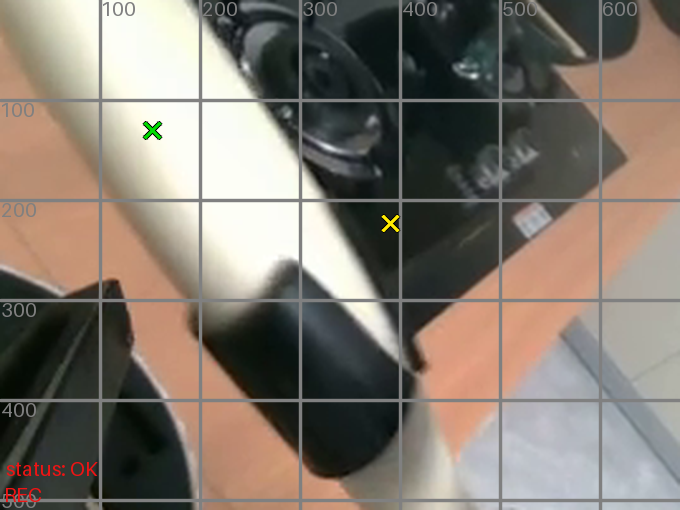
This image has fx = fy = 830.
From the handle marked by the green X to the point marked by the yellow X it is 60.6 centimeters.
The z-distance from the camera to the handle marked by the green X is 8.9 centimeters.
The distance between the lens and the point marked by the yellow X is 69.2 centimeters.
